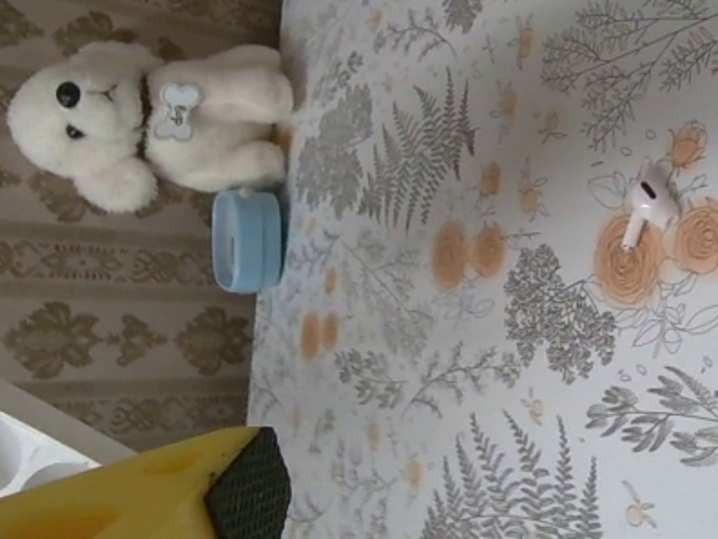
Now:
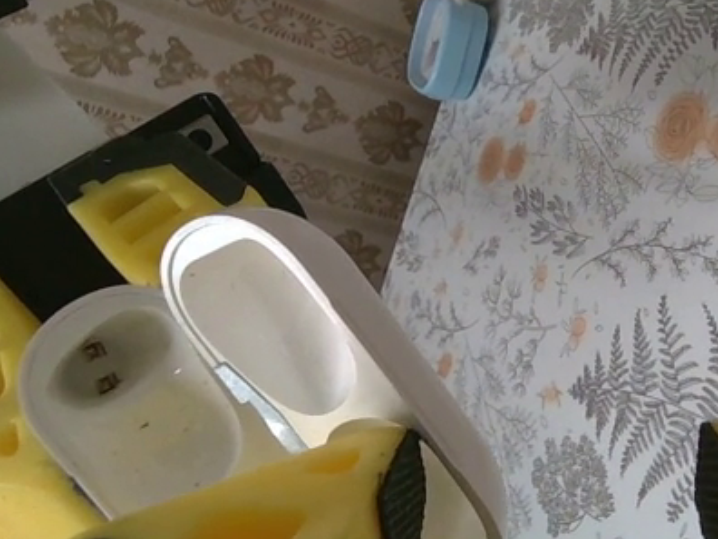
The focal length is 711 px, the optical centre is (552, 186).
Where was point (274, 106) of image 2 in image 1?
[79, 349]
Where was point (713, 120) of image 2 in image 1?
[471, 242]
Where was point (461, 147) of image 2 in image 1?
[283, 332]
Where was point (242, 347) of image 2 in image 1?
out of view
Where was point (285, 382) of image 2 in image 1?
out of view
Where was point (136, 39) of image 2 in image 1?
out of view
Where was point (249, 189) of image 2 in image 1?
moved
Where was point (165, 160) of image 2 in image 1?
moved
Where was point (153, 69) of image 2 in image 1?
out of view
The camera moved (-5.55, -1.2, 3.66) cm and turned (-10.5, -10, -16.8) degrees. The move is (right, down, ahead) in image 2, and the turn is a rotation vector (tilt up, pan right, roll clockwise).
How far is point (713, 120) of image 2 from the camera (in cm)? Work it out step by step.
Same point in image 1: (471, 242)
Lens distortion: small
Corrected for the turn = (471, 242) rotated by (10.5, 10, 16.8) degrees = (600, 105)
Parallax in x = 600 − 713 = -113 px
Pixels from centre = 600 − 552 = 48 px
Depth = (focal length × move right − pixels from centre × move ahead) ÷ parallax = (711 × (-5.55) − 48 × 3.66) ÷ (-113) = (-3946.05 − 175.68) ÷ (-113) = -4121.73 ÷ (-113) = 36.5 cm
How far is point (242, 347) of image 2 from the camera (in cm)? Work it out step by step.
Same point in image 1: out of view, so can't triangulate
Estimated depth ≈ 9.9 cm
